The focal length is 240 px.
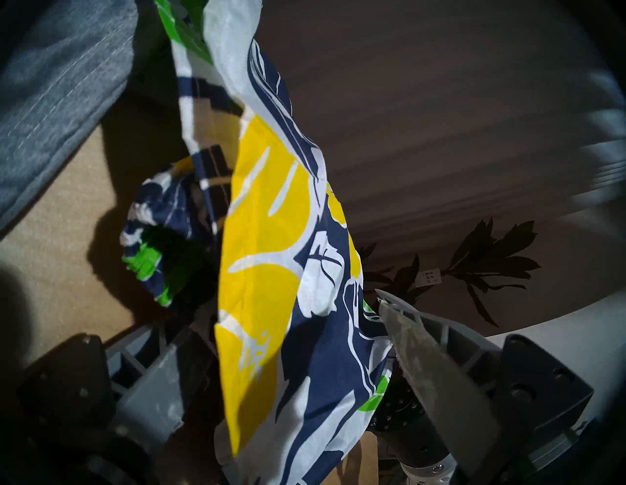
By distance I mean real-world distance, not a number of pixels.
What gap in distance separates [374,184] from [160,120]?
3.196ft

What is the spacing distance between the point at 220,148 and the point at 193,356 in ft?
0.230

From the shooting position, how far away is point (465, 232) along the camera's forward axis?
1.269 metres

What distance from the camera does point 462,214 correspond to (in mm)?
1156

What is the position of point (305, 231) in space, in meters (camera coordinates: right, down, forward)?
(-0.001, -0.004, 0.092)

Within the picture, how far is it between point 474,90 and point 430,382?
95.3 centimetres

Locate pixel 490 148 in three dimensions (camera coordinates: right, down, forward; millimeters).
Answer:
(726, -369, 845)

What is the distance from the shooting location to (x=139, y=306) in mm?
88

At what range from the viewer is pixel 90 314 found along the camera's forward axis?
6.8 centimetres

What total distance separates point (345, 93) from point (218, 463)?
0.857 m

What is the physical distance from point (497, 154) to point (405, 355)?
1143 mm

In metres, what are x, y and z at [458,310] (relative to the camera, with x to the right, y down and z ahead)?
(0.744, 0.344, 1.105)

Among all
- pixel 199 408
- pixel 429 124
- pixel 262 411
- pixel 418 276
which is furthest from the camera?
pixel 418 276

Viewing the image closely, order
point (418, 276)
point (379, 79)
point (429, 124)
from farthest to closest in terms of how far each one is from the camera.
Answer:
point (418, 276)
point (429, 124)
point (379, 79)

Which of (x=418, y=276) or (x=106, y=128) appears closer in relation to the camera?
(x=106, y=128)

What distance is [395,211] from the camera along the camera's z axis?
1.130m

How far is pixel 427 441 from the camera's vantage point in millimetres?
174

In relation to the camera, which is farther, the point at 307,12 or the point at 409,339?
the point at 307,12

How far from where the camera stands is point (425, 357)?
0.246ft

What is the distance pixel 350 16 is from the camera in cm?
54.8

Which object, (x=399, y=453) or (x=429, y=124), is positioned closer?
(x=399, y=453)

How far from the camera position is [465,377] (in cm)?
5.8

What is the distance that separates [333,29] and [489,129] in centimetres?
66.1
